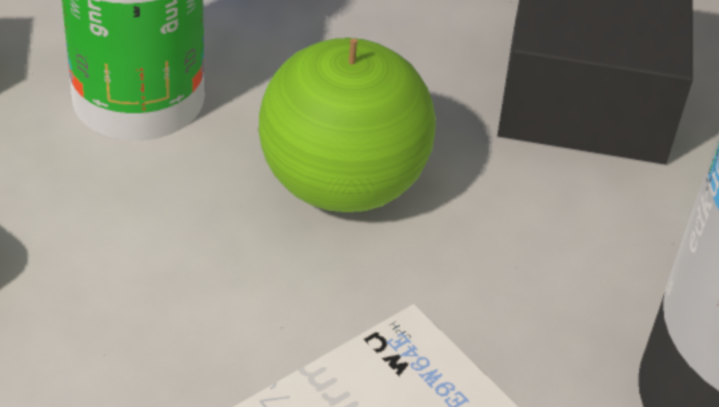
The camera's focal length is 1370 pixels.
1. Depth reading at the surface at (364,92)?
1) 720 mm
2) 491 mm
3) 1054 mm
2)
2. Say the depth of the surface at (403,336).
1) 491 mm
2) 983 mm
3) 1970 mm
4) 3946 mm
1)
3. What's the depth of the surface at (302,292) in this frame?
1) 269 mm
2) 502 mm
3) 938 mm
2)
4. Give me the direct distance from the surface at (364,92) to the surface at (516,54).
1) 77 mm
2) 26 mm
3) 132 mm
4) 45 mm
1)
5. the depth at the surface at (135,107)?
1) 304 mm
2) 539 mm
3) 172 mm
2)
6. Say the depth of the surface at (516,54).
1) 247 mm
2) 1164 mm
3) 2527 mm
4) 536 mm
4)
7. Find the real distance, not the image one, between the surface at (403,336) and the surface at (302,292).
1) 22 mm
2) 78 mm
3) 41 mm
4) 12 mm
3)
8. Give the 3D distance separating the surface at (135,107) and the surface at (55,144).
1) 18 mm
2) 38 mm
2)
